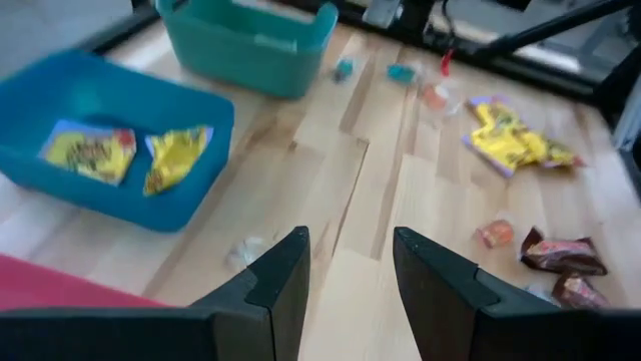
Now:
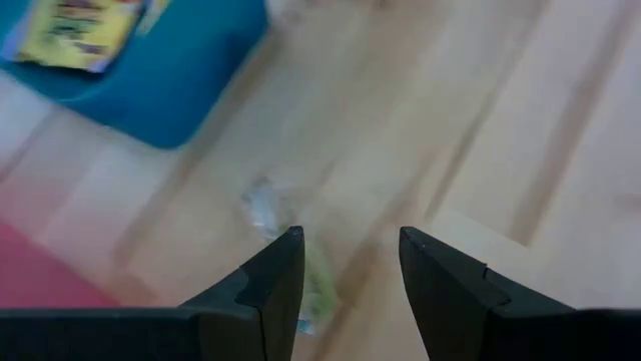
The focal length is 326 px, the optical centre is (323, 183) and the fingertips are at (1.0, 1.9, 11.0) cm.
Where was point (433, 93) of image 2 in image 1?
[323, 192]
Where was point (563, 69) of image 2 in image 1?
[379, 177]
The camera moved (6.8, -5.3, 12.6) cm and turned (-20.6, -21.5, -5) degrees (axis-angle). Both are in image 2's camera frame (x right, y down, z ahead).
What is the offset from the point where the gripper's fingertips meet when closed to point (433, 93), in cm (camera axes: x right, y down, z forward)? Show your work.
Match in image 1: (323, 192)
Lens distortion: small
Corrected for the turn = (323, 192) rotated by (20.6, 21.5, 5) degrees = (461, 71)
Disparity in x = 461 - 433 = 28 px
Pixels from centre = 461 - 323 = 138 px
Depth = (focal length · move right - pixels from centre · move ahead) / disparity = (326 · 6.8 - 138 · 12.6) / 28 = (2216.8 - 1738.8) / 28 = 478 / 28 = 17.1 cm
Right of the camera = (x - centre x) · depth / focal length = (433 - 323) · 17.1 / 326 = 5.8 cm
Down from the camera = (y - centre y) · depth / focal length = (93 - 183) · 17.1 / 326 = -4.7 cm
From the fingertips = (right, down, depth) - fingertips = (5.8, -4.7, 17.1) - (1.0, 1.9, 11.0) = (4.8, -6.6, 6.1) cm
Between the fingers? no
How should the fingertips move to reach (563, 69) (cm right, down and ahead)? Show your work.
Match in image 1: (379, 177)
Lens distortion: small, but the shift is too small to rely on once the turn is undone
Depth by eye ≈ 17.0 cm
Right of the camera ≈ 12.7 cm
Down from the camera ≈ -6.0 cm
From the fingertips = (right, down, depth) - fingertips = (12.7, -6.0, 17.0) - (1.0, 1.9, 11.0) = (11.7, -7.9, 6.0) cm
Between the fingers? no
